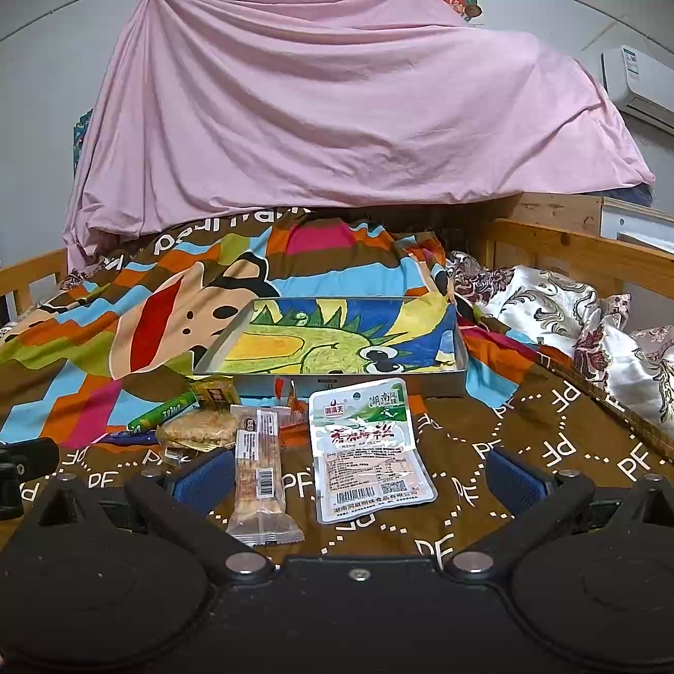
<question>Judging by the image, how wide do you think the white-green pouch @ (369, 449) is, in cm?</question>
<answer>Roughly 9.8 centimeters.</answer>
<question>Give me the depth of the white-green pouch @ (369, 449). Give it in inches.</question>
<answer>Roughly 13.9 inches.</answer>
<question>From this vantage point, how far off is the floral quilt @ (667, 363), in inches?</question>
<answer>Roughly 11.3 inches.</answer>
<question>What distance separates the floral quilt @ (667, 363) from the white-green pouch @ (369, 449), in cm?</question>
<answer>Roughly 30.5 centimeters.</answer>
